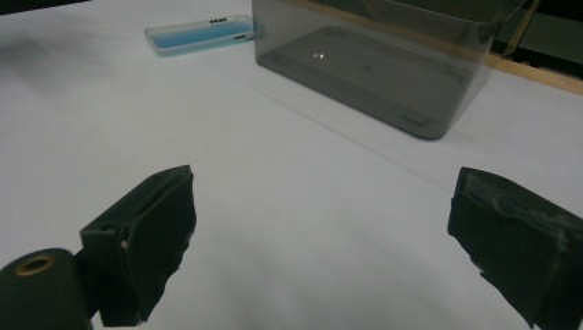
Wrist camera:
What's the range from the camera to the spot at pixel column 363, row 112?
0.279 m from the camera.
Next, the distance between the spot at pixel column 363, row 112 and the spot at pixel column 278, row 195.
Approximately 0.125 m.
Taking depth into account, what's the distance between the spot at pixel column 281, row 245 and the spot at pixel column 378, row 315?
That's roughly 0.065 m.
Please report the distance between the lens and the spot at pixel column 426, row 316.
Its depth is about 0.154 m.
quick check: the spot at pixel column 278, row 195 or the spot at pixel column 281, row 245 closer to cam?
The spot at pixel column 281, row 245 sits closer.
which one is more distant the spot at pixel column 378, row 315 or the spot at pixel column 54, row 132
The spot at pixel column 54, row 132 is the farther one.
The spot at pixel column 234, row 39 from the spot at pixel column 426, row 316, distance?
approx 0.374 m
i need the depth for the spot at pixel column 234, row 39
0.396 m.
